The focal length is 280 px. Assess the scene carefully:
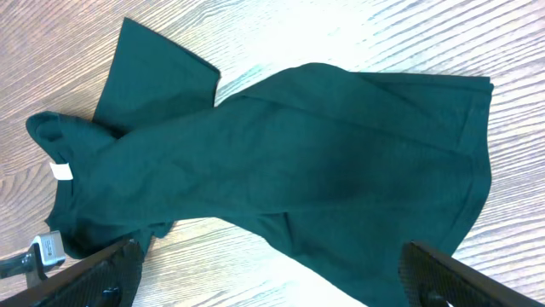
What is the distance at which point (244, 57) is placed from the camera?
0.357 metres

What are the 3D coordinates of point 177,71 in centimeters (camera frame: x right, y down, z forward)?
(-12.6, -11.1, 37.5)

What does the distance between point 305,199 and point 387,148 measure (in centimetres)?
12.0

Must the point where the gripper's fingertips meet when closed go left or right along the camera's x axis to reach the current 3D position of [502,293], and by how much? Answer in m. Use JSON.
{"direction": "right", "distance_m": 0.050}

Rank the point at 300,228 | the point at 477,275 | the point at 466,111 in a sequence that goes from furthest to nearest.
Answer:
1. the point at 300,228
2. the point at 466,111
3. the point at 477,275

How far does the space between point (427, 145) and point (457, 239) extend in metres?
0.120

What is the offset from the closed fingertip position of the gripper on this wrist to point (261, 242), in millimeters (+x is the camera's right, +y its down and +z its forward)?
(-12, 92, 293)

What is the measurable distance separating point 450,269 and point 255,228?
32.6cm

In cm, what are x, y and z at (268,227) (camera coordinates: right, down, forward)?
(-0.2, 10.1, 37.6)

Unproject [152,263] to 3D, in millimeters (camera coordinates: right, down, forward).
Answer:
(-184, 173, 431)

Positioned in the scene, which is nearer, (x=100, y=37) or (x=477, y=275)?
(x=477, y=275)

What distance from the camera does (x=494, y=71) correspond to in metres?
0.301

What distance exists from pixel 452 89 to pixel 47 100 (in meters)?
0.569

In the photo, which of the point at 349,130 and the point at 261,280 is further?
the point at 261,280

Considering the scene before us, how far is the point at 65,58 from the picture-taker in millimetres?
414

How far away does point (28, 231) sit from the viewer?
0.477m

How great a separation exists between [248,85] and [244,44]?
0.170 ft

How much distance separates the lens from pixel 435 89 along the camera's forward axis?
310 mm

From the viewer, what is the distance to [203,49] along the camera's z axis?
1.203 feet

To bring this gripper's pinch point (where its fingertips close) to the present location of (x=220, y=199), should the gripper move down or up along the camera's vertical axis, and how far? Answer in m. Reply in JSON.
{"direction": "down", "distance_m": 0.031}

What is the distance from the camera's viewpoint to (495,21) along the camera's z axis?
294mm

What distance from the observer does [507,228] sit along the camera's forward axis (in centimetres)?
31.9

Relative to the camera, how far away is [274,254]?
1.266 ft

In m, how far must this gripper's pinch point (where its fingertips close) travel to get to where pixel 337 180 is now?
0.269

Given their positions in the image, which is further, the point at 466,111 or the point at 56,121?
the point at 56,121

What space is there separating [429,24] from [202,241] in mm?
405

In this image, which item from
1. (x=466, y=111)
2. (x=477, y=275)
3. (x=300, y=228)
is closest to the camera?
(x=477, y=275)
